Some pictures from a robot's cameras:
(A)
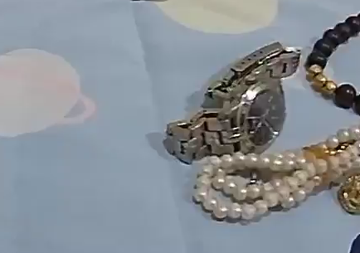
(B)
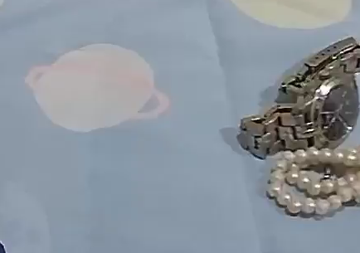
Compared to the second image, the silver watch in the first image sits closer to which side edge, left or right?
left

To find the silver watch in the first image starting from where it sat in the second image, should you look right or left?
left

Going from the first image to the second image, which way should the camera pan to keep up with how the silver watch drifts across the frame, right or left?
right

